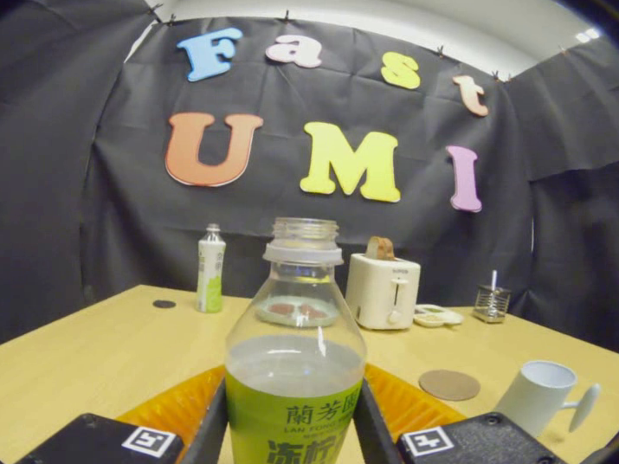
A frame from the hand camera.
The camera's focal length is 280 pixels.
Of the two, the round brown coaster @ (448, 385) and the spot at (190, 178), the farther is the spot at (190, 178).
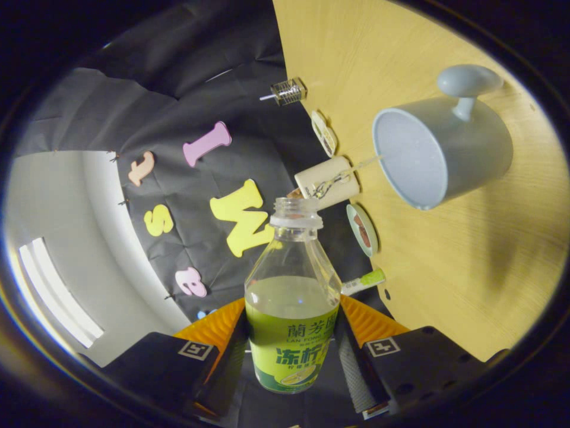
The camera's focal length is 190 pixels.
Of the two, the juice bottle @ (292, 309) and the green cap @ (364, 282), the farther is the green cap.
